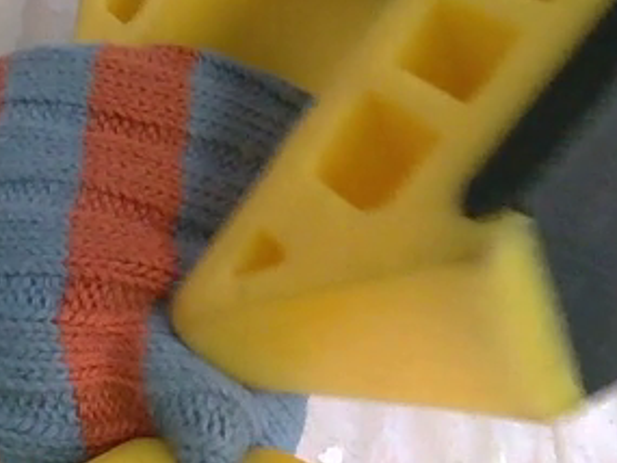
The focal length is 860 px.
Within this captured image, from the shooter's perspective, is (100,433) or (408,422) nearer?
(100,433)

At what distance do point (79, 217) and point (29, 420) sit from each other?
21mm

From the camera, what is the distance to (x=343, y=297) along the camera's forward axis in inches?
3.05

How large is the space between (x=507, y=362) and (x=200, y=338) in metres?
0.030

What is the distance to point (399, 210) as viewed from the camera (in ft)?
0.246

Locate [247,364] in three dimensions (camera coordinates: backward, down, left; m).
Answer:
(-0.091, 0.014, 0.007)

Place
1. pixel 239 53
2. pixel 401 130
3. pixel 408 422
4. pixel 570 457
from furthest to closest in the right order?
1. pixel 570 457
2. pixel 408 422
3. pixel 239 53
4. pixel 401 130

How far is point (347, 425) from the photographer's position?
0.182 metres

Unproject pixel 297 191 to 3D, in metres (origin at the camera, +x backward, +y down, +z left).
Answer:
(-0.083, -0.004, 0.001)

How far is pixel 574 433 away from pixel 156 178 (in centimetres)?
21.0

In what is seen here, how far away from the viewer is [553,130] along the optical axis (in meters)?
0.068

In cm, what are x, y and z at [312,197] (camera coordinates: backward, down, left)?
(-8.1, -0.3, 0.0)

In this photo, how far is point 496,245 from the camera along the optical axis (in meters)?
0.069

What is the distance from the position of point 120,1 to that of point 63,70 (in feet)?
0.085

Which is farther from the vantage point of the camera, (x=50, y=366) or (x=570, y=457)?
(x=570, y=457)

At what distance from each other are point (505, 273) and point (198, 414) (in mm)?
33

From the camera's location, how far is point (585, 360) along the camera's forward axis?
0.086 m

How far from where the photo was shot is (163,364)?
86mm

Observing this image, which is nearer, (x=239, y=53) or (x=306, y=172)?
(x=306, y=172)

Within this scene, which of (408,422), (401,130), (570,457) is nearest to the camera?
(401,130)

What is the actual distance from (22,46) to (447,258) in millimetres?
108

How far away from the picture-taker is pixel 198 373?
0.087m

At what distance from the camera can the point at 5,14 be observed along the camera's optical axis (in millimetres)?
150
